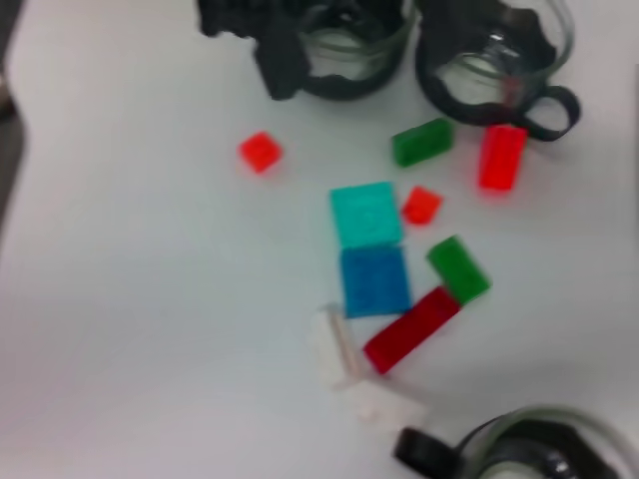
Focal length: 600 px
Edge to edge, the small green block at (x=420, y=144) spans 1.8cm.
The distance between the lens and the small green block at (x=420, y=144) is 32.8cm.
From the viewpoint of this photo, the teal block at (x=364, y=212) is 30.2cm away.
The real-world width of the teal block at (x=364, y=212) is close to 3.2cm.
